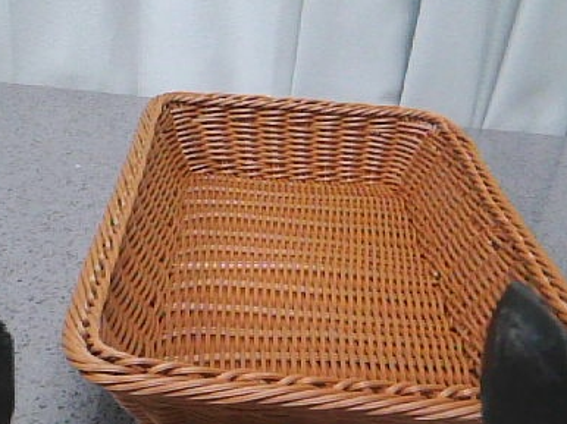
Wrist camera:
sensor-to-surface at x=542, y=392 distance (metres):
0.09
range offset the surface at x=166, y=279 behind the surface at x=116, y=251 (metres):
0.07
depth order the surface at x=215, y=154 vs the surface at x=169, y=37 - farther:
surface at x=169, y=37
